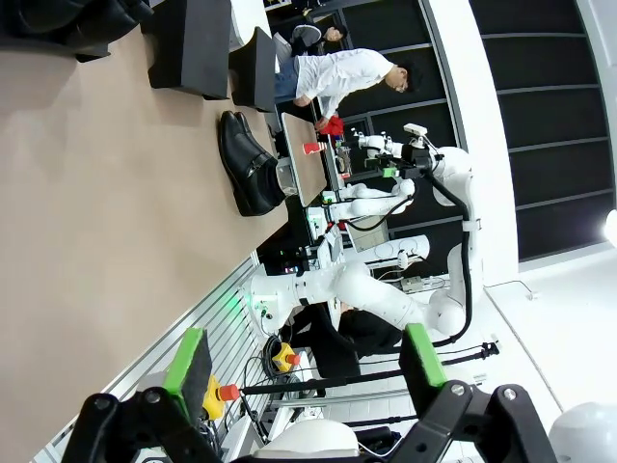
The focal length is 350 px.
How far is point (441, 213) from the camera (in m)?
4.327
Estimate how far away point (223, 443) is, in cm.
73.3
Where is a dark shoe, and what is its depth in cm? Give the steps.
Position in the image: (249, 166)
Edge pixels: (233, 113), (267, 212)
Span in the image = √((267 − 233)² + (212 − 113)²) = 105 px
Physical span ≈ 26.2 cm
Distance = focal length × physical span ÷ span in the image = 350 × 26.2 ÷ 105 = 87.3 cm
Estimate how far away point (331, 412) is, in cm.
272.6
